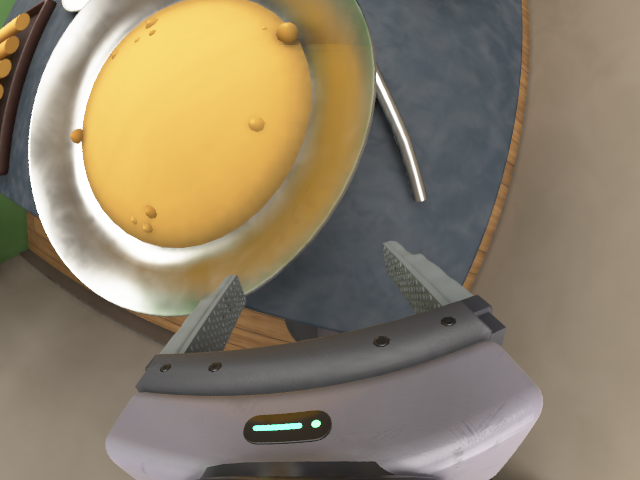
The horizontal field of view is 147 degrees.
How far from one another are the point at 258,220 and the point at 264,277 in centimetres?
8.8

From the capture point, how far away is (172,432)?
0.039m

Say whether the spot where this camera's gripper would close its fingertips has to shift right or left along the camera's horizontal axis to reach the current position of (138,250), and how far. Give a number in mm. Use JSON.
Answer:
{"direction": "left", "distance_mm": 250}

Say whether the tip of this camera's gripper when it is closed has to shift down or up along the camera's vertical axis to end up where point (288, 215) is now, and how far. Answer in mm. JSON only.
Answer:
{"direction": "up", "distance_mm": 51}

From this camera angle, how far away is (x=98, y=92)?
0.204m

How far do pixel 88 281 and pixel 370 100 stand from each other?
0.385 metres

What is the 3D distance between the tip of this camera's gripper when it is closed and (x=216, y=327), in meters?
0.081

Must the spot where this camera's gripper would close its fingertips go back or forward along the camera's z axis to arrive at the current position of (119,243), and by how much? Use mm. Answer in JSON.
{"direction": "forward", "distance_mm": 96}

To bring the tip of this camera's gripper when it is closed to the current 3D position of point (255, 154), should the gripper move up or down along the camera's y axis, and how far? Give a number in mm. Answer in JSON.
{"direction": "up", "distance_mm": 117}

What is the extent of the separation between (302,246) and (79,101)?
0.432 metres

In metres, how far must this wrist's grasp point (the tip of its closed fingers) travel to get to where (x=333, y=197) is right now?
0.068

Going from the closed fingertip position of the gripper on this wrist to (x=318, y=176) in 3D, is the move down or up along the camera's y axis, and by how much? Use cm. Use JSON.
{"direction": "up", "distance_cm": 8.8}

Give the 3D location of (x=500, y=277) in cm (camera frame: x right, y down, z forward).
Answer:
(89.8, 18.7, 100.6)

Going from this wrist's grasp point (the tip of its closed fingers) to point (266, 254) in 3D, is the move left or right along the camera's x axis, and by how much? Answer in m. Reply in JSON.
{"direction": "left", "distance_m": 0.047}

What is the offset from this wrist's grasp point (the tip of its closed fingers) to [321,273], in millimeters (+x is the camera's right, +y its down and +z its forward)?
(8, 22, 167)

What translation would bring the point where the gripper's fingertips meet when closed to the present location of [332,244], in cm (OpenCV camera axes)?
(2.3, -1.9, 15.6)

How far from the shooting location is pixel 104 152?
0.727 feet

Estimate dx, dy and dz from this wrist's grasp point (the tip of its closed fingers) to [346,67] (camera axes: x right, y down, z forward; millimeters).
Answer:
(32, -196, 21)

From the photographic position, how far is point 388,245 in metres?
0.171

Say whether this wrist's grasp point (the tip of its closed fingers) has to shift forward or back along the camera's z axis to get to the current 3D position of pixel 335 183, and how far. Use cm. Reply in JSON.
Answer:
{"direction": "forward", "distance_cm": 2.8}
